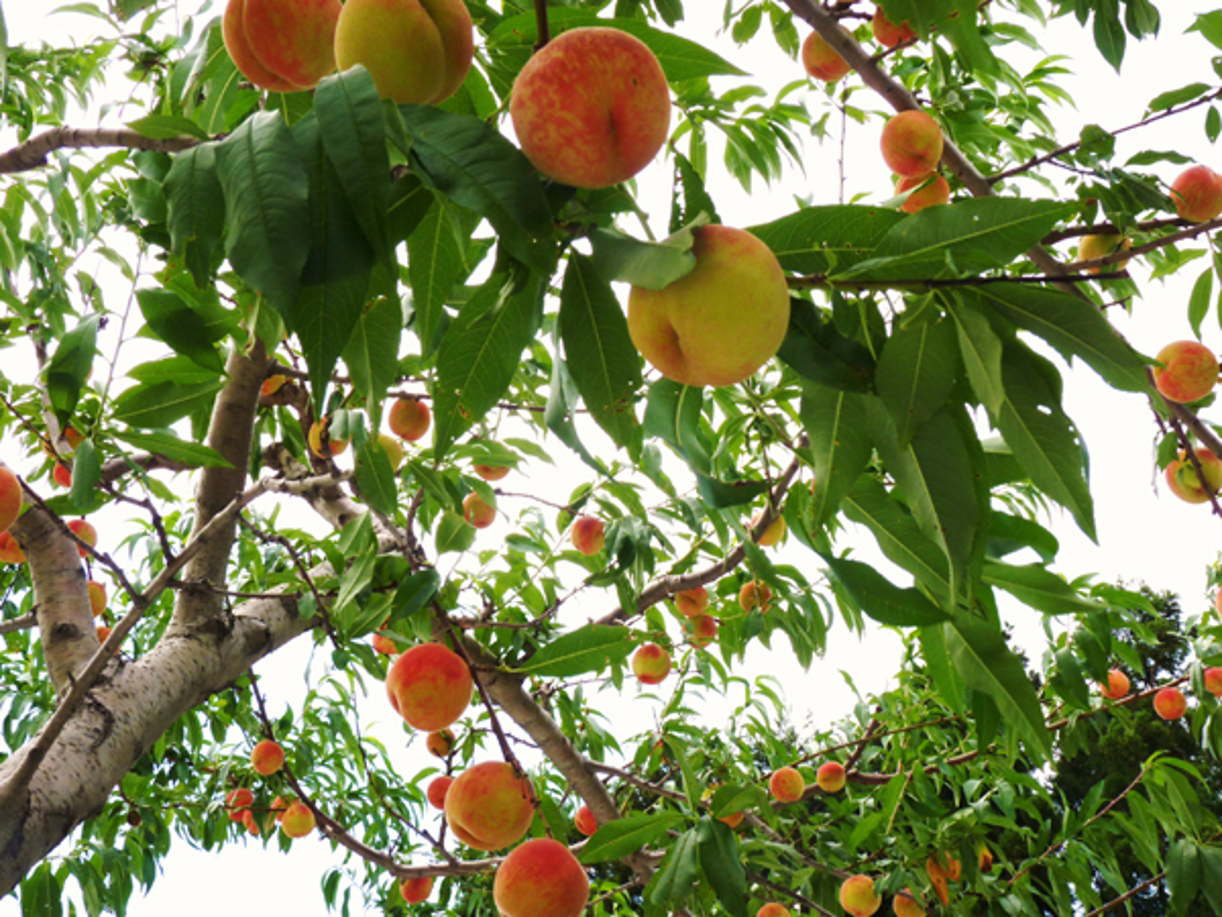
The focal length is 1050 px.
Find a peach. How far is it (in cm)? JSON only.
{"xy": [713, 312], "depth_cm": 45.7}
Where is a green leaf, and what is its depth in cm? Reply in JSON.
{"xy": [265, 206], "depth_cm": 40.5}
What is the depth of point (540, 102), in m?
0.47
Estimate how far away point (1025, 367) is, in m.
0.49
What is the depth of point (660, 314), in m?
0.48
